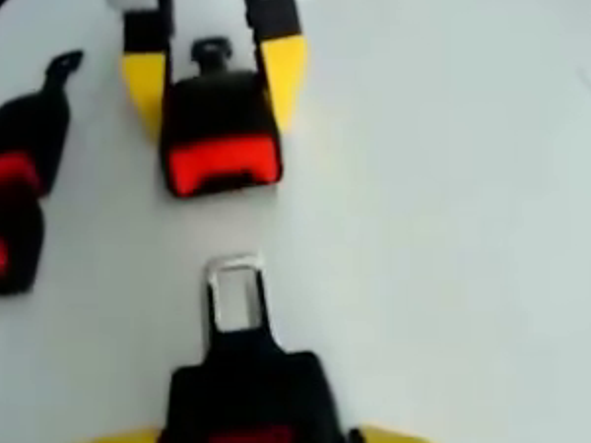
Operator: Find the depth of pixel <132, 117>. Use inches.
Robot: 8.7 inches, roughly.
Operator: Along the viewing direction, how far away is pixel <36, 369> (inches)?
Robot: Its depth is about 5.1 inches.
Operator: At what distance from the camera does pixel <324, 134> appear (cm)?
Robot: 21.4 centimeters.
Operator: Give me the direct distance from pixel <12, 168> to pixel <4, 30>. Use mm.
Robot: Close to 297 millimeters.
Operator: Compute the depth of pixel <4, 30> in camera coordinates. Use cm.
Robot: About 32.6 centimeters from the camera.
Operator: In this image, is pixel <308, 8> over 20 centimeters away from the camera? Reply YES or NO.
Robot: YES
